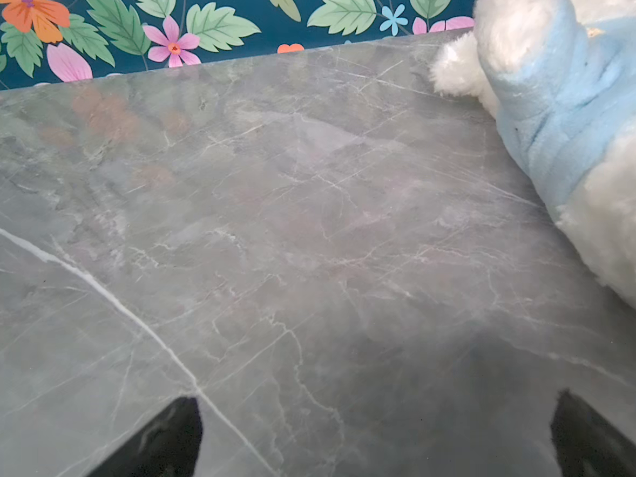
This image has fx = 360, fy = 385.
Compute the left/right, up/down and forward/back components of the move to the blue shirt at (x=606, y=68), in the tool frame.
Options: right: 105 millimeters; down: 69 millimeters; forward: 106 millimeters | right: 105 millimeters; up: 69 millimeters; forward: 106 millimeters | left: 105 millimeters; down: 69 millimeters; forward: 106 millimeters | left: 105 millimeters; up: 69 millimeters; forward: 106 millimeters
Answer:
right: 105 millimeters; up: 69 millimeters; forward: 106 millimeters
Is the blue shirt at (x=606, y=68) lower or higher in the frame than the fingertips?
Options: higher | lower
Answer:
higher
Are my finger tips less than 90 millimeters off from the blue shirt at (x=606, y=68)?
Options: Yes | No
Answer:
No
